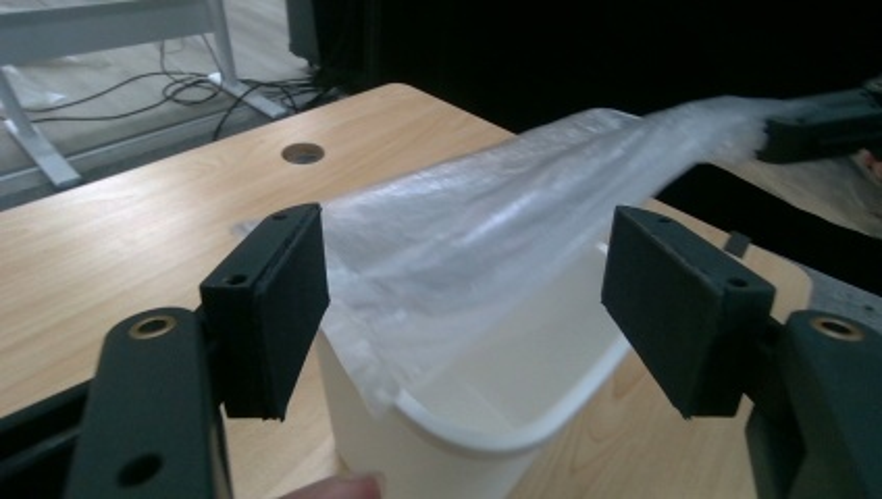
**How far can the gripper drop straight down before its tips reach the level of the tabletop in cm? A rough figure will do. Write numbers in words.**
twenty-two centimetres

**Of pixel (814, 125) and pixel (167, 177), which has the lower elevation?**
pixel (167, 177)

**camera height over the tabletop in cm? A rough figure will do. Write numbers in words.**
twenty-eight centimetres

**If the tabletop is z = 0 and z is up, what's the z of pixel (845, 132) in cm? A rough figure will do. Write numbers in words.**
twenty-one centimetres

